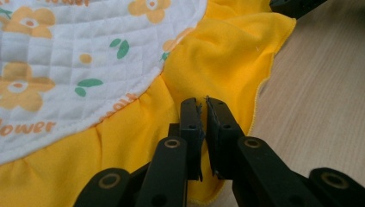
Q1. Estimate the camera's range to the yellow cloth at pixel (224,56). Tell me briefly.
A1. The yellow cloth at pixel (224,56) is at a depth of 106 millimeters.

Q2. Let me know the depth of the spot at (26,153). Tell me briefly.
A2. Relative to the camera, the spot at (26,153) sits at a depth of 85 millimeters.

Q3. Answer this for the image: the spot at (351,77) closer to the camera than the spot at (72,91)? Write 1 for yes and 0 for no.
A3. 0

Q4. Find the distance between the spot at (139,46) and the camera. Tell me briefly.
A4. From the lens, the spot at (139,46) is about 123 millimeters away.

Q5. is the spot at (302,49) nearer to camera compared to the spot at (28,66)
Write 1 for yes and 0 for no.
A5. 0

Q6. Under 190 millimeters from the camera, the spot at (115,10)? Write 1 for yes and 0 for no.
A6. 1

